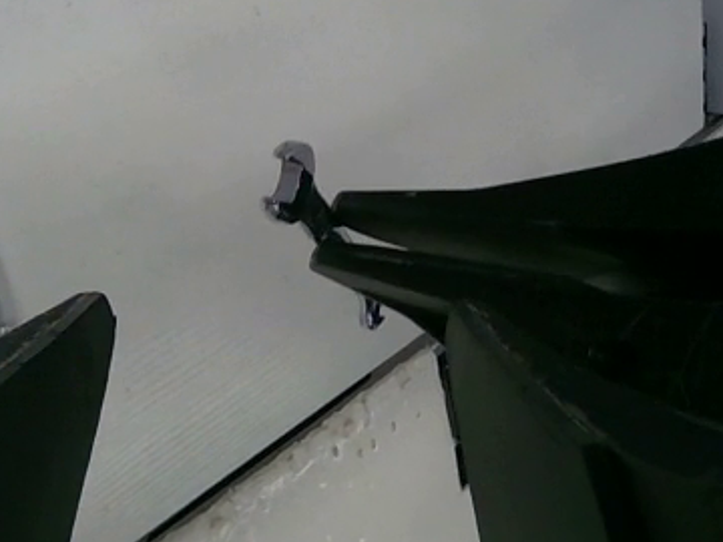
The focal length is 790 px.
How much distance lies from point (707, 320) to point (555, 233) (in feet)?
0.122

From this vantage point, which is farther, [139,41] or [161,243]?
[161,243]

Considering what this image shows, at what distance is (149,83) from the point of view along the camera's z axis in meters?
0.328

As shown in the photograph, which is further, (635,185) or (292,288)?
(292,288)

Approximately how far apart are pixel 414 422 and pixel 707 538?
0.461 meters

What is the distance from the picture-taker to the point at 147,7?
318 millimetres

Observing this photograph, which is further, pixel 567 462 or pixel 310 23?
pixel 310 23

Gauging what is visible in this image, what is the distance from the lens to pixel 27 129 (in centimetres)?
29.8

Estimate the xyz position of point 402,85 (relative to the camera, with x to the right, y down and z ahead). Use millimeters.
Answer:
(22, -102, 426)

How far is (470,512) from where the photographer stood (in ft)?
1.907

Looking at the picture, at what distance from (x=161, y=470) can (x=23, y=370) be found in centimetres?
30.2

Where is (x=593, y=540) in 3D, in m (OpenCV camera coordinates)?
(0.022, 0.026, 0.078)

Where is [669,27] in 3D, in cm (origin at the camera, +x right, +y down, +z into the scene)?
(23.1, -18.4, 59.3)

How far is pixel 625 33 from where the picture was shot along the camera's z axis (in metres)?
0.555

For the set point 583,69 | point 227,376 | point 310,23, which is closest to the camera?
point 310,23

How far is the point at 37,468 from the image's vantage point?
10.8 centimetres

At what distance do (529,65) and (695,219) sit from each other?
37.3 cm

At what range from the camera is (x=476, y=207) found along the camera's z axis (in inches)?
6.70

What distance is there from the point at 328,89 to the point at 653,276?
259mm

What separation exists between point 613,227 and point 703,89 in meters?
0.569

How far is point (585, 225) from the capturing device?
15.7cm

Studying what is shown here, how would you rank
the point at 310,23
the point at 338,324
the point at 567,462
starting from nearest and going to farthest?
the point at 567,462 → the point at 310,23 → the point at 338,324

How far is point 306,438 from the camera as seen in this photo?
45.0 cm
